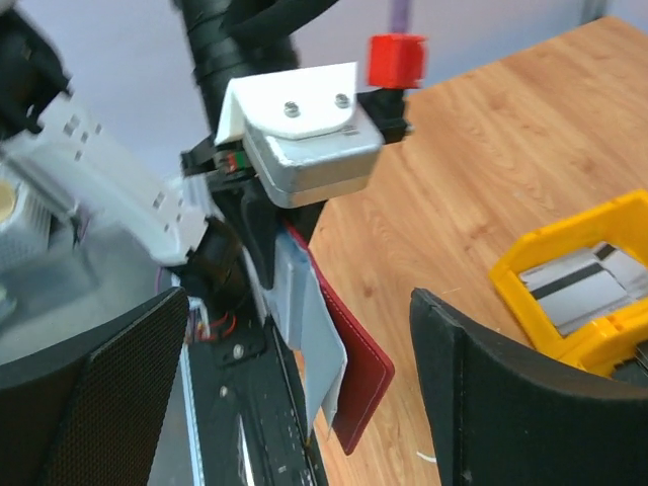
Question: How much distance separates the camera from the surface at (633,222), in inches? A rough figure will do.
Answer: 19 inches

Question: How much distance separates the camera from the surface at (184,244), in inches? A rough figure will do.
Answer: 19 inches

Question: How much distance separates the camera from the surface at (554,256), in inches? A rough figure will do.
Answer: 20 inches

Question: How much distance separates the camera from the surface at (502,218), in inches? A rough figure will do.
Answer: 23 inches

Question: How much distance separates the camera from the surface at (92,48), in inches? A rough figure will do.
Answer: 24 inches

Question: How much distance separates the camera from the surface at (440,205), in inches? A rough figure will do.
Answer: 24 inches

